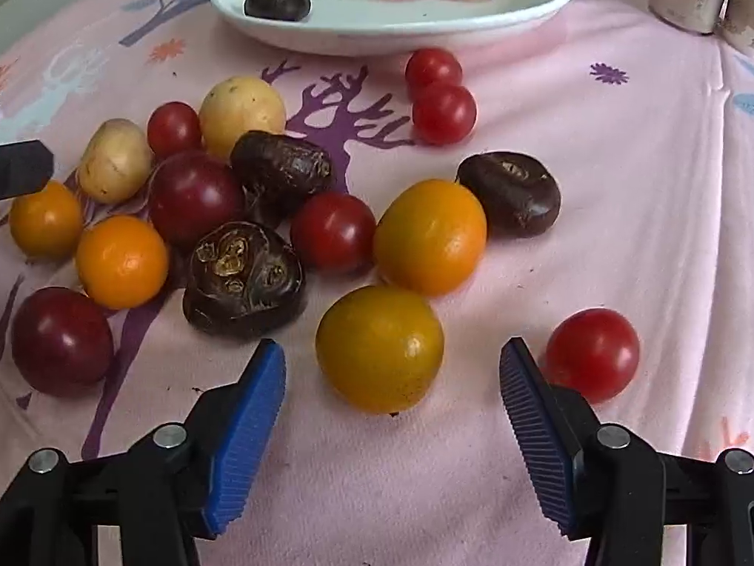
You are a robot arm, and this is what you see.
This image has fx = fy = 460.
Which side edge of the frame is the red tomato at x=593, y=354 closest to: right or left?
Right

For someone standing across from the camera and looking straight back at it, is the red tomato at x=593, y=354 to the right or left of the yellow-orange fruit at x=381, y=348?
Left

